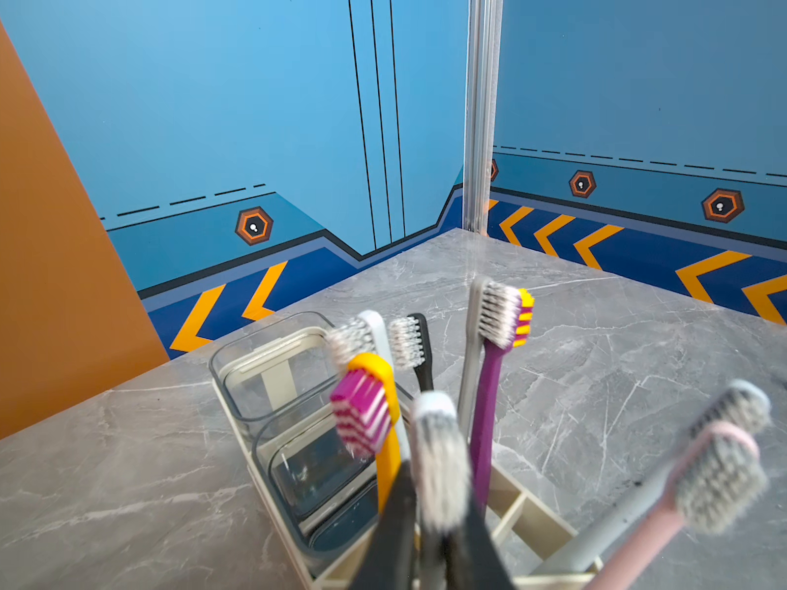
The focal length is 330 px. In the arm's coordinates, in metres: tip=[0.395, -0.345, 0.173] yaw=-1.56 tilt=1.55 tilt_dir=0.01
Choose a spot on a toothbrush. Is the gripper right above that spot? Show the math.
Toothbrush: at (505, 302)
Going straight down, the gripper lands at: (432, 476)
Error right in the image ≈ 0.024 m
Error up in the image ≈ 0.036 m
Image right, in the arm's axes = (cos(yaw), sin(yaw)) = (cos(-1.56), sin(-1.56)) = (0.011, -1.000)
Image up, in the arm's axes = (-sin(yaw), cos(yaw)) = (1.000, 0.011)
Move = error right · image right + error up · image up = 0.024 · (0.011, -1.000) + 0.036 · (1.000, 0.011) = (0.036, -0.024) m
Goal = tip + move = (0.395, -0.345) + (0.036, -0.024) = (0.431, -0.369) m
Distance to move = √(0.036² + (-0.024)²) = 0.043 m
Lined up (within 0.02 m)? 0.043 ≥ 0.02, so no
